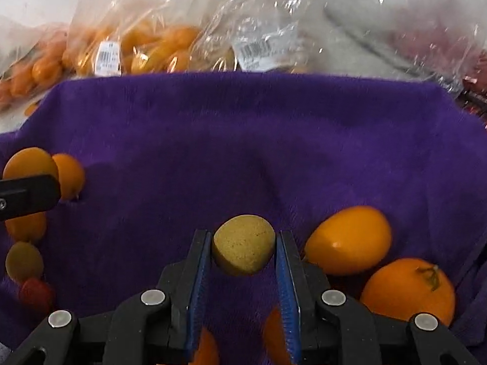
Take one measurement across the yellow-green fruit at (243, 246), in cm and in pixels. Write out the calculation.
True size ≈ 2.3 cm
Opposite edges: (243, 214), (243, 275)
Size in the image = 275 - 214 = 61 px
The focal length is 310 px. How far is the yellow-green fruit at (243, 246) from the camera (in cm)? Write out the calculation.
Distance from the camera = focal length * true size / size in the image = 310 * 2.3 / 61 = 11.7 cm
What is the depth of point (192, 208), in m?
0.181
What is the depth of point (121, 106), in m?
0.234
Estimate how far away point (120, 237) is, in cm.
17.2
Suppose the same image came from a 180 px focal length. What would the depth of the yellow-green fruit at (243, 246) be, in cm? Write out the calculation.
Distance from the camera = focal length * true size / size in the image = 180 * 2.3 / 61 = 6.8 cm
